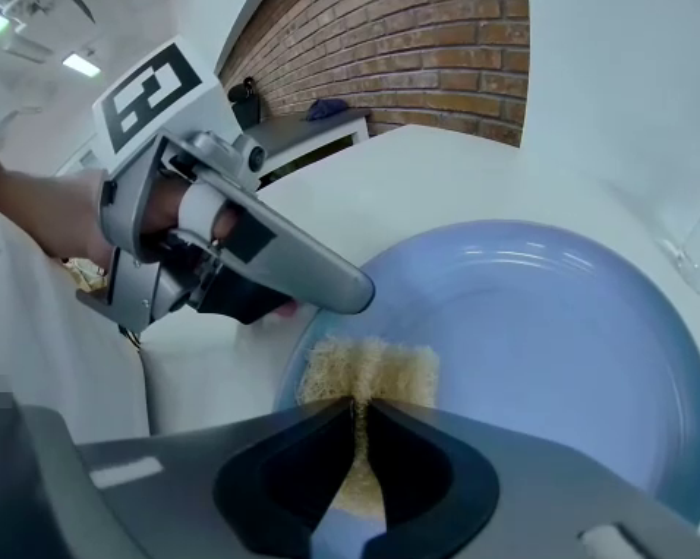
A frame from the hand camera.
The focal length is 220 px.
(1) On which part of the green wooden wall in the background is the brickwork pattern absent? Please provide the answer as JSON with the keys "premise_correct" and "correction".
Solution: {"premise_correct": false, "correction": "The patterned wall in the background is not green wood; it is made of brown brick."}
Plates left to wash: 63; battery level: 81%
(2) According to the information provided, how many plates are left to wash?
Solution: 63 plates
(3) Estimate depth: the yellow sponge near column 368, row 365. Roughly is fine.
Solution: The yellow sponge near column 368, row 365 sits about 0.12 meters away.
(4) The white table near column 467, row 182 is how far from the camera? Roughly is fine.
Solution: Roughly 0.24 meters from the viewpoint.
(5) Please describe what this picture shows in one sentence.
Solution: A gripper with black fingertips holds a tan, fibrous sponge over a blue plate on a white table, while a hand operates a second grey gripper bearing a black-and-white marker, with a brick wall in the background.
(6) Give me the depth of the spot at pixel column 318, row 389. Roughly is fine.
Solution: About 0.12 meters from the camera.
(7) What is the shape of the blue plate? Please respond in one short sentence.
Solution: The blue plate is round.
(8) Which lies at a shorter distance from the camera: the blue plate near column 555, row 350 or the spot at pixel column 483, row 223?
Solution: That's the blue plate near column 555, row 350.
